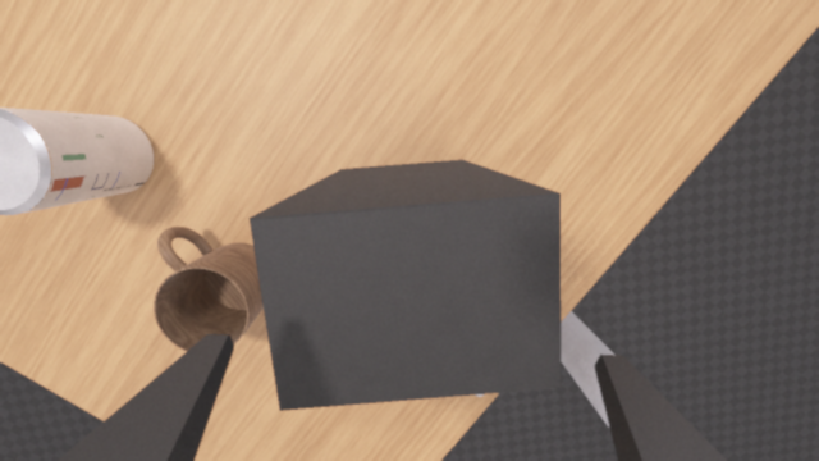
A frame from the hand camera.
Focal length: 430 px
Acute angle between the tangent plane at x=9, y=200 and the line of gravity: 90°
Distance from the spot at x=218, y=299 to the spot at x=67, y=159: 0.173 m
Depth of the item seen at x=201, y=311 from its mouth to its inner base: 0.080 m
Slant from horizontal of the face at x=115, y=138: 90°
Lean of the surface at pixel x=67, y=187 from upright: 0°
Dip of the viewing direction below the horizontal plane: 78°
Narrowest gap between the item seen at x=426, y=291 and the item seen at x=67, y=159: 0.162 m
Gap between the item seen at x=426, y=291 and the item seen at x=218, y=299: 0.070 m
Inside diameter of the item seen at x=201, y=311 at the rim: 0.068 m
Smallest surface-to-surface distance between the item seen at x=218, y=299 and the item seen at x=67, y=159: 0.050 m
